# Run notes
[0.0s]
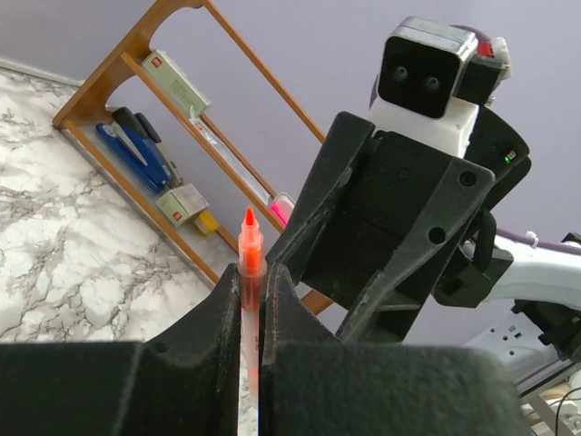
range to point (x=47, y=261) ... 0.394 meters
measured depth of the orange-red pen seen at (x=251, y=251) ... 0.121 meters
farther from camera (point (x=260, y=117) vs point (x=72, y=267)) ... Point (x=260, y=117)
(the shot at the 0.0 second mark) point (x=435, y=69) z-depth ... 0.202 meters
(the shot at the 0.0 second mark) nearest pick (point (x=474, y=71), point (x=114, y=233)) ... Point (x=474, y=71)
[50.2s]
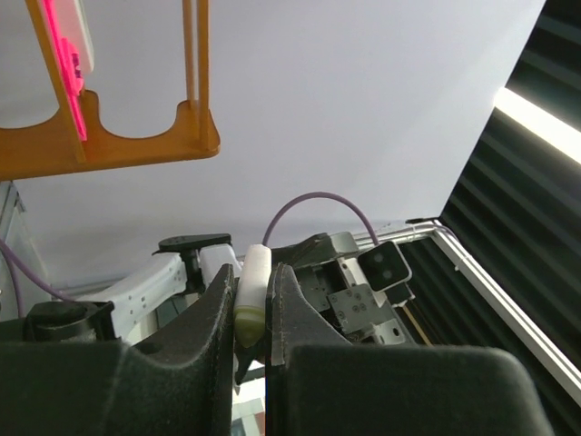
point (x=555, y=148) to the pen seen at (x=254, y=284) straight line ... 3.177 meters
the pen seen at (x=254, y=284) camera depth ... 0.122 meters
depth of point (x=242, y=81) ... 0.639 meters
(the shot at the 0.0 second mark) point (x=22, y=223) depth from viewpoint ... 0.400 meters
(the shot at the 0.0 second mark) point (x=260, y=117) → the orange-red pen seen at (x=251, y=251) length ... 0.719 meters
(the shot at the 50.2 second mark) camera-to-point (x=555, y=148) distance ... 2.702 meters
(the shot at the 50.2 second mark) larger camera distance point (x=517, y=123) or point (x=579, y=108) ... Point (x=517, y=123)
